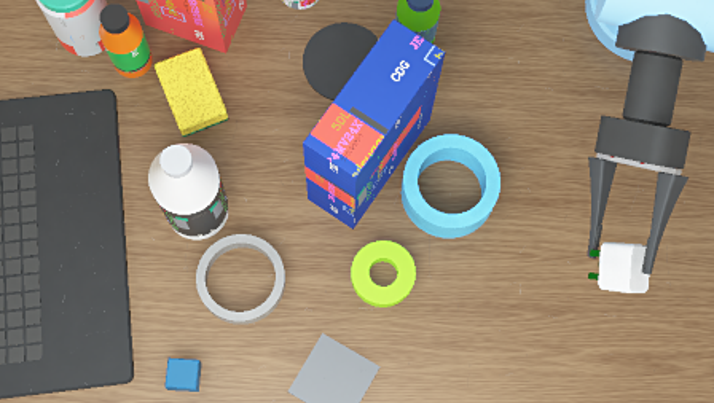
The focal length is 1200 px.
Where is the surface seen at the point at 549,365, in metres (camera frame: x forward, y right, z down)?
(1.309, 0.209, 0.179)

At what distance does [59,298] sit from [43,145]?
0.175 meters

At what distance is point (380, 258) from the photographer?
1320mm

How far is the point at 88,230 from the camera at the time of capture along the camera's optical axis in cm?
132.8

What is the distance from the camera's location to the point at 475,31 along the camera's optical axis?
140.9cm

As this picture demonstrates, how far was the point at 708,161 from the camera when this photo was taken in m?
1.371

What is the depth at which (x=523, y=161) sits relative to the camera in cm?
136.8

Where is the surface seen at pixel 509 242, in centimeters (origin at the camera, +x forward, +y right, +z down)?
(134.3, 17.1, 4.7)

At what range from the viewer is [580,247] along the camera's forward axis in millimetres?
1343

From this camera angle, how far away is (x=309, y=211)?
1349mm

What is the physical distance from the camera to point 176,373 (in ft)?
4.175

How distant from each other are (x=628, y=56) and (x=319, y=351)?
1.626ft
